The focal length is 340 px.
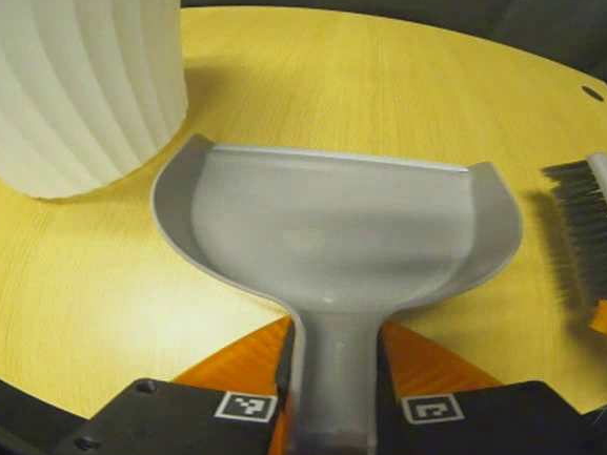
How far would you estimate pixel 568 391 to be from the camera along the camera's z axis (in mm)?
118

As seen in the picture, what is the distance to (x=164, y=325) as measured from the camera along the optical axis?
0.467ft

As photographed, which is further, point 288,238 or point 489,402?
point 288,238

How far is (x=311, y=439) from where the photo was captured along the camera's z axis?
0.084m

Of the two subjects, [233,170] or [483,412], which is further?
[233,170]

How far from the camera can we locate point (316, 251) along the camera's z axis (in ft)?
0.522

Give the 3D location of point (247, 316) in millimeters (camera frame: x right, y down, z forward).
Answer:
(-26, 47, 147)

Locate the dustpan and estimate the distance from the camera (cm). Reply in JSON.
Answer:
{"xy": [342, 232], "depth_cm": 16.4}

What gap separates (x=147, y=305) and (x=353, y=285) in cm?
10.0

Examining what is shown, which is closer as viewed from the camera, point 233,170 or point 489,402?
point 489,402

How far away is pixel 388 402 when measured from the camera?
7.8 centimetres

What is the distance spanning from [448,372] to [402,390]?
1.8 centimetres

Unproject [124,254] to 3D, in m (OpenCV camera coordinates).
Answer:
(-0.096, 0.018, 0.160)

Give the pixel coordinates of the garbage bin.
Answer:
(62,53)

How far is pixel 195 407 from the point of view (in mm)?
70

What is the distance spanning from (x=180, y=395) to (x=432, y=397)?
0.216 ft

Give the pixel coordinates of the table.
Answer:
(342, 78)

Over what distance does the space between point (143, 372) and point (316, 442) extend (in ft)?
0.297

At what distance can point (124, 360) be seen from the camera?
13.2 centimetres

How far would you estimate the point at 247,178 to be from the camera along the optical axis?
0.179m
